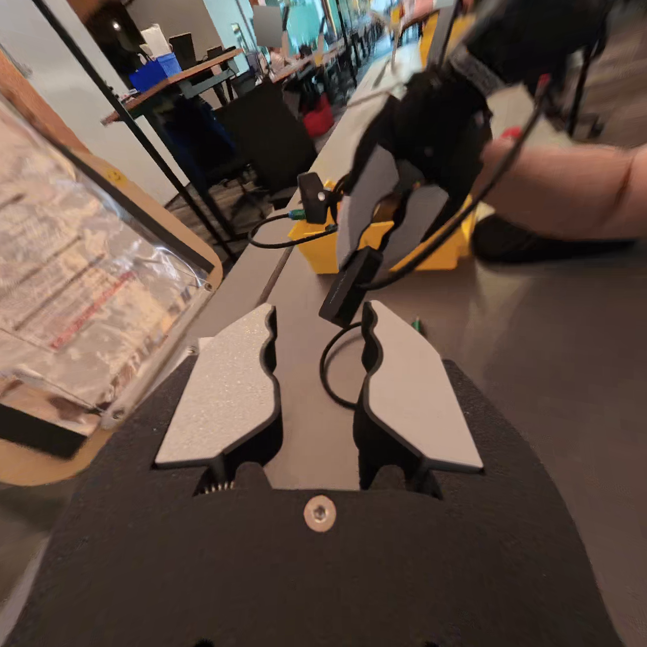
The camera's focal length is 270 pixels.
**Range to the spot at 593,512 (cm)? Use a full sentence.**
The distance from the camera to the spot at 593,512 is 21.1 cm.

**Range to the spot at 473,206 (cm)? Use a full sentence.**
The distance from the camera to the spot at 473,206 is 18.4 cm.

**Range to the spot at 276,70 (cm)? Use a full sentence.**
The distance from the camera to the spot at 276,70 is 362.1 cm.

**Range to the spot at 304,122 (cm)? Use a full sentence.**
The distance from the camera to the spot at 304,122 is 428.8 cm.

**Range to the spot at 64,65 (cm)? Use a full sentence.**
The distance from the camera to the spot at 64,65 is 367.9 cm.

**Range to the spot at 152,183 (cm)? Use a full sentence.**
The distance from the camera to the spot at 152,183 is 468.7 cm.

